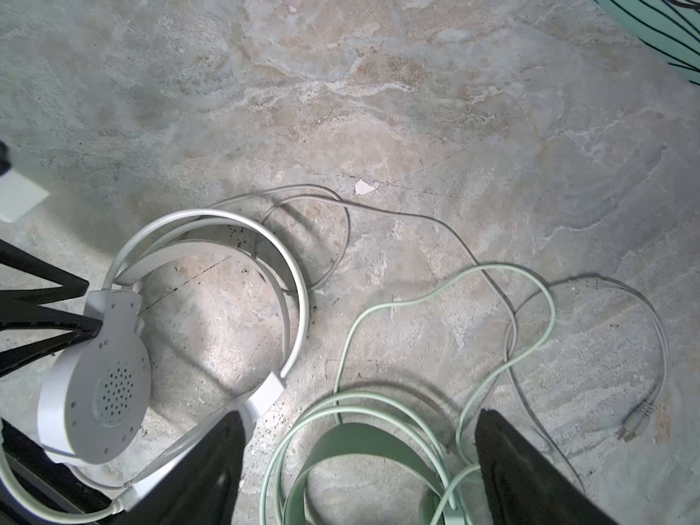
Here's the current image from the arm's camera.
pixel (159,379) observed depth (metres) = 0.312
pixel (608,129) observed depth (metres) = 0.312
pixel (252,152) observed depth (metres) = 0.311
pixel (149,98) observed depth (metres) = 0.311
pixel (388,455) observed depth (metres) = 0.260
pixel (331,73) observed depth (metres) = 0.311
